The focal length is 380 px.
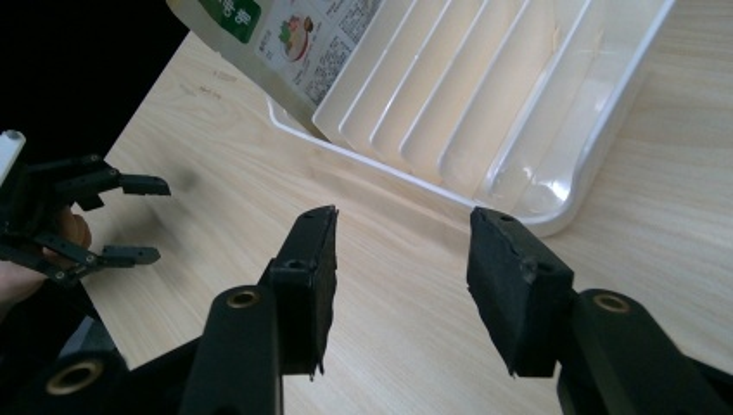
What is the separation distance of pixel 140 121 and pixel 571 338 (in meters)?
0.553

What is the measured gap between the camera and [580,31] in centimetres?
22.3

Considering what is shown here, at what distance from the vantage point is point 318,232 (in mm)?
86

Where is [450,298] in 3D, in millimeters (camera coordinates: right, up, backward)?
(51, -55, -228)

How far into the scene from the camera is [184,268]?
35.3cm

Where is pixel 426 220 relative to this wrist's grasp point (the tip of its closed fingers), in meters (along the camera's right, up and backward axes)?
(0.032, -0.002, -0.141)

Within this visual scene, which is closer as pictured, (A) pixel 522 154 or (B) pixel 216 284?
(A) pixel 522 154

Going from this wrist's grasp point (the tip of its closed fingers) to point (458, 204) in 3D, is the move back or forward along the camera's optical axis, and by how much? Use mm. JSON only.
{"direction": "forward", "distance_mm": 87}

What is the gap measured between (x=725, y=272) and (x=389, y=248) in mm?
173

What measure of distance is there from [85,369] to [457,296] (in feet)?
0.657

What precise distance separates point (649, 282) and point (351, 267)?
172mm

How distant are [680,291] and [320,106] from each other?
0.713ft

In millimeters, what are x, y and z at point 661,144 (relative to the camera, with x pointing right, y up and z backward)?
(160, 34, -202)

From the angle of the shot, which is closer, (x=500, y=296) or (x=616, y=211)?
(x=500, y=296)

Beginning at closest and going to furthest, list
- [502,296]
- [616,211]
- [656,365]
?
[656,365], [502,296], [616,211]

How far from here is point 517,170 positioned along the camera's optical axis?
0.227 m

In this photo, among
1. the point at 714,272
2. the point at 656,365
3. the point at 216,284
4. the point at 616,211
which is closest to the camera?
the point at 656,365

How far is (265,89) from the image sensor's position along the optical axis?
0.211 metres

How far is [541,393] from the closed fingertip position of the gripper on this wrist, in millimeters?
144

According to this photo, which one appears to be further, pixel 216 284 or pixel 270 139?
pixel 270 139

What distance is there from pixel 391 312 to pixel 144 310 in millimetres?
261

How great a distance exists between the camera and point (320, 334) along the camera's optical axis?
0.254 feet

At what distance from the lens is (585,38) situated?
0.228 metres

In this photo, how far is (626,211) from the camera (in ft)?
0.655

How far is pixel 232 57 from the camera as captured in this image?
0.624ft

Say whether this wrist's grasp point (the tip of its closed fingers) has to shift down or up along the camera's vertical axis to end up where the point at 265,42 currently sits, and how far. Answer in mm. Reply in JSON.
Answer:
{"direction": "up", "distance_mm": 95}

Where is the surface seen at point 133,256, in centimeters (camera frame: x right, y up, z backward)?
(-19.6, -4.2, -31.6)
